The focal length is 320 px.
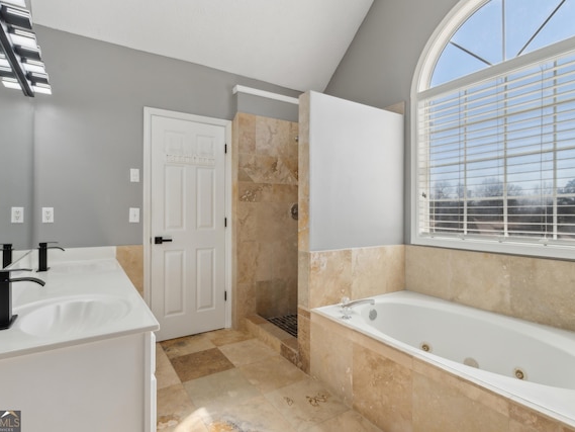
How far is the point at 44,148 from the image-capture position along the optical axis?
2.28 meters

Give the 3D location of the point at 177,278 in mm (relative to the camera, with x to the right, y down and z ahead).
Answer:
(-1012, 574, 2903)

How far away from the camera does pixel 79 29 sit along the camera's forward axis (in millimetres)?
2387

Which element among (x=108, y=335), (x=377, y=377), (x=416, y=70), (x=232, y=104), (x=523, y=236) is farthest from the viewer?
(x=232, y=104)

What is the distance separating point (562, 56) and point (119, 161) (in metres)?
3.09

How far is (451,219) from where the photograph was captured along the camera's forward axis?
247 cm

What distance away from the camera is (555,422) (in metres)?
1.07

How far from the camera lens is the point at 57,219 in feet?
7.66

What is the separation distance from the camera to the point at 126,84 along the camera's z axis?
2618 millimetres

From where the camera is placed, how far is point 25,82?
1.82 m

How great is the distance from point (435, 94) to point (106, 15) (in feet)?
8.44

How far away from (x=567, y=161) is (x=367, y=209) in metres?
1.20

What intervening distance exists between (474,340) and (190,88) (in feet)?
9.80

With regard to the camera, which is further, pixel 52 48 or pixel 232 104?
pixel 232 104

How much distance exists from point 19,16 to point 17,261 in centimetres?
118

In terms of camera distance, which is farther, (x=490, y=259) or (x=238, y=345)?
(x=238, y=345)

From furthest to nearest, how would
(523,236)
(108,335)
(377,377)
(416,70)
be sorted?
(416,70) > (523,236) > (377,377) > (108,335)

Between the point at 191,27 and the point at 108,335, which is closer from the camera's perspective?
the point at 108,335

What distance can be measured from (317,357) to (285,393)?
0.30 metres

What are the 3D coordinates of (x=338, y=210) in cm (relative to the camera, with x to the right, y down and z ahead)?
(36, -4, 233)

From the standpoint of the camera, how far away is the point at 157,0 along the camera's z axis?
241 centimetres

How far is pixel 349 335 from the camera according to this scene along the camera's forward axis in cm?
190

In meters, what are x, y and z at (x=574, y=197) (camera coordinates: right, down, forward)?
(1.62, -0.10, 1.85)
